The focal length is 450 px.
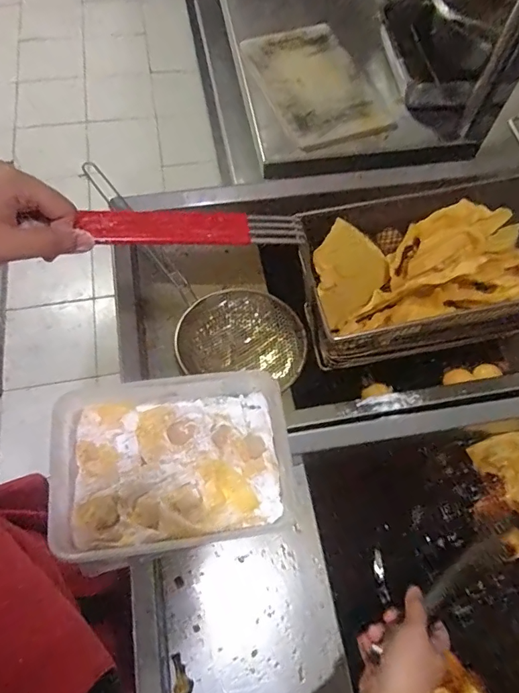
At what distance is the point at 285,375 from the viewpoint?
2.094 feet

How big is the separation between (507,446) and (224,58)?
1541 mm

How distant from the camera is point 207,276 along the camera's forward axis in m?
0.767

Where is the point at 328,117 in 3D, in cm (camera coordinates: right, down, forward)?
(12.3, -40.4, 79.5)

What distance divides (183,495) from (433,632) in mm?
291

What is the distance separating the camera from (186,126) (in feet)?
6.638

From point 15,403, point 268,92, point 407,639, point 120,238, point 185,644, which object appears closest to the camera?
point 120,238

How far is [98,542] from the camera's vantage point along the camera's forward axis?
1.505ft

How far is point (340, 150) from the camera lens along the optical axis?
0.805m

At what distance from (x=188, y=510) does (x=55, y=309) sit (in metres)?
1.262

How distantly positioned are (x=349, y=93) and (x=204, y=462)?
713 millimetres

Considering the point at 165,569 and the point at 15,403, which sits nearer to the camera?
the point at 165,569

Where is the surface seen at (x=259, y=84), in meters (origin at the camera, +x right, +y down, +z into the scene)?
(-0.001, -0.486, 0.835)

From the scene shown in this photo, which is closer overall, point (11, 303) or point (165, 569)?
point (165, 569)

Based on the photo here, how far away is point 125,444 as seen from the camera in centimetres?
51.4

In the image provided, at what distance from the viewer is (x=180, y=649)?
507 mm

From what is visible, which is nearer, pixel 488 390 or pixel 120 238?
pixel 120 238

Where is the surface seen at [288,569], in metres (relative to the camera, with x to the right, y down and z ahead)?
(0.036, 0.277, 0.559)

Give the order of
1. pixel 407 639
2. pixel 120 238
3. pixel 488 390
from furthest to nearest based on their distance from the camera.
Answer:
pixel 488 390 → pixel 407 639 → pixel 120 238

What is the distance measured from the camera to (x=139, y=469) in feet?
1.634

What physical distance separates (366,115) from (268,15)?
0.521 metres

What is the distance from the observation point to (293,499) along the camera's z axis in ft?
1.943

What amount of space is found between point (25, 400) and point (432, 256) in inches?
52.27
